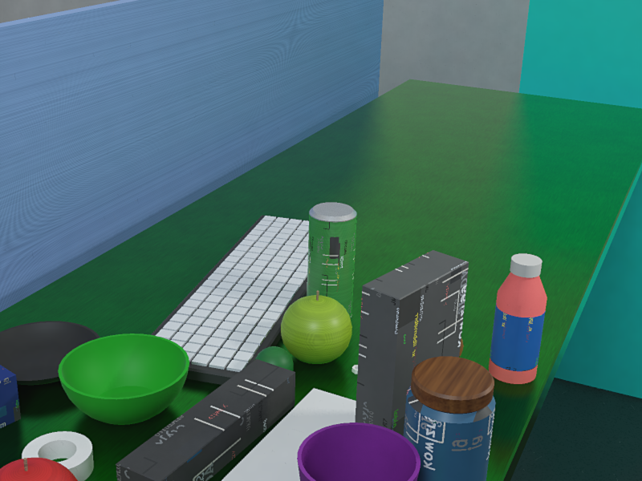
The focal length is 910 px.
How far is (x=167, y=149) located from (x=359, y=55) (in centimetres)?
81.1

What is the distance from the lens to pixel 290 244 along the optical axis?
121.4cm

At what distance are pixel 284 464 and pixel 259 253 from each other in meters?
0.456

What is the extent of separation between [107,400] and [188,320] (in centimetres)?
21.7

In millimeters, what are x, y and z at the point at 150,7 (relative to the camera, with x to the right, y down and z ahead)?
(-252, -345, 1346)

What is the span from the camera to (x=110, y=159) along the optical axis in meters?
1.325

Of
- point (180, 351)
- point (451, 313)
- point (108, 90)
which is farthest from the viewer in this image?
point (108, 90)

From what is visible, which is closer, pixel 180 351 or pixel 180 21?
pixel 180 351

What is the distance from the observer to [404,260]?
47.99 inches

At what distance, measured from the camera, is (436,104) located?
79.35 inches

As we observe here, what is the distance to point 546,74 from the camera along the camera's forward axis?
7.428 feet

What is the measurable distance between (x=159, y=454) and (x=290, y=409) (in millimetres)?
171

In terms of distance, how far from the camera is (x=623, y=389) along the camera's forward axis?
246.6 cm

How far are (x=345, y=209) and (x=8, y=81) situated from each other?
1.471 feet

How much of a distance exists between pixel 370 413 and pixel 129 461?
0.651ft

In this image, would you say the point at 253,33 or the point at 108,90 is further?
the point at 253,33

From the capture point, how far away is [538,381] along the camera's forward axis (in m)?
0.940

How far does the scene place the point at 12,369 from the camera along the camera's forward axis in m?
0.923

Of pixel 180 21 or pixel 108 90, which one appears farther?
pixel 180 21

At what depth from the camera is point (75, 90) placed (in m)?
1.224

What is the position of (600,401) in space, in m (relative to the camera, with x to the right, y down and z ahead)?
(0.750, 0.432, 2.441)

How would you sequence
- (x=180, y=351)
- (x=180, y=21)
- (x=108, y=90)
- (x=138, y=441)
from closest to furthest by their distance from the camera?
1. (x=138, y=441)
2. (x=180, y=351)
3. (x=108, y=90)
4. (x=180, y=21)

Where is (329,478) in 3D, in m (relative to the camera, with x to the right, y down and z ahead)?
(0.006, 0.182, 0.694)
